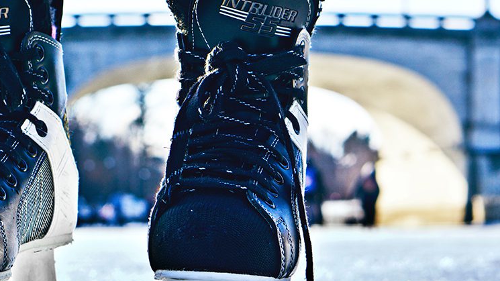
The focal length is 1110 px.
distance camera the skate lace at x=243, y=129
I need it in cm. 87.8 cm
Distance from the dangling lace end at x=309, y=274 to the skate lace at x=243, y=129 (cm)? 12.5 cm
